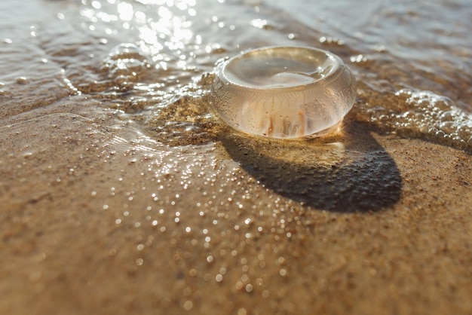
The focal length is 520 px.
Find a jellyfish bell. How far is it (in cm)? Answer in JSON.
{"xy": [283, 92], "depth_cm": 34.8}
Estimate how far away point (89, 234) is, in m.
0.28
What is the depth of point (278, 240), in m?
0.28
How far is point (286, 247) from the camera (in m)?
0.28
